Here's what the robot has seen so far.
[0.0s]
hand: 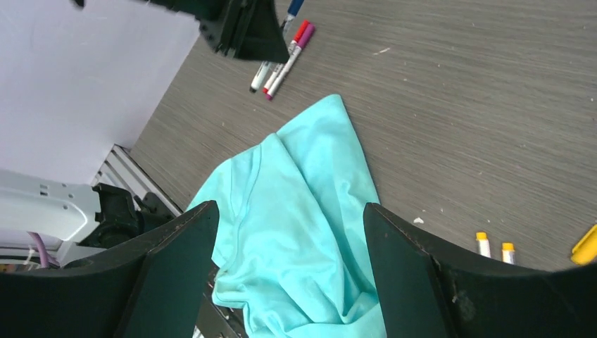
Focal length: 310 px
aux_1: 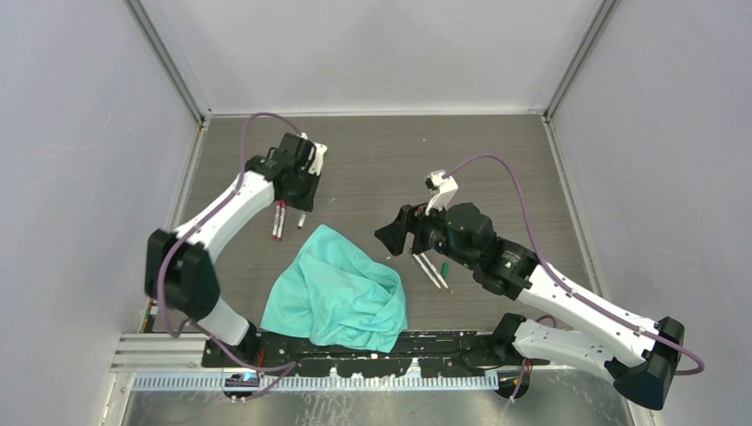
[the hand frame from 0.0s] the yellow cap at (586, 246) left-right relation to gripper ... right
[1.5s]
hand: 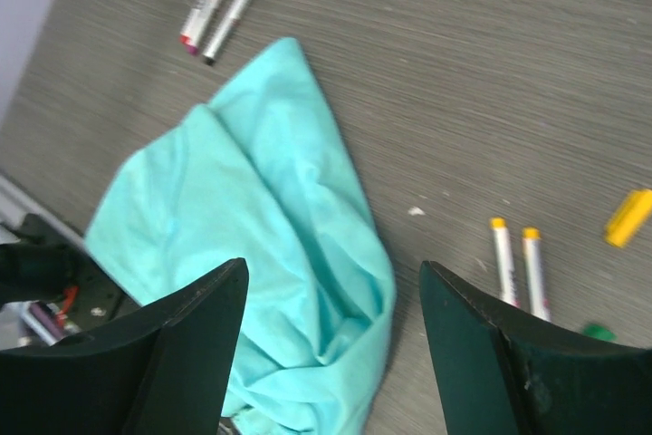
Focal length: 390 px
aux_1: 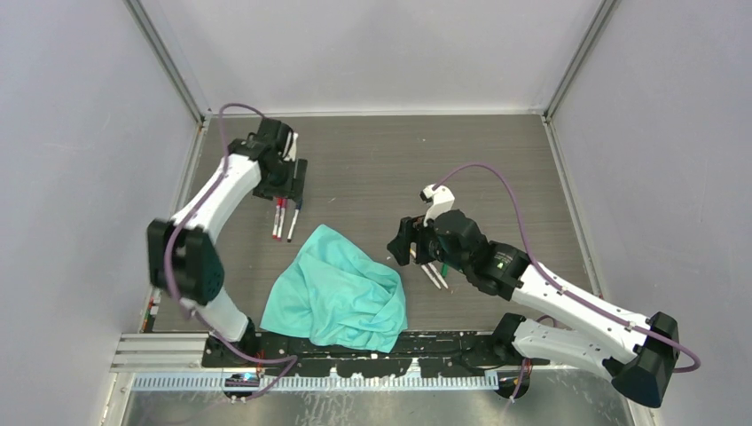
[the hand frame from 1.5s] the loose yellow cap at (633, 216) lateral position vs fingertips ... 7.7 in right
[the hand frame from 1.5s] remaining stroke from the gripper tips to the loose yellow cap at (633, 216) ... 3.2 in
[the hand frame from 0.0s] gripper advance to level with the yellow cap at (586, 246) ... 1.4 in
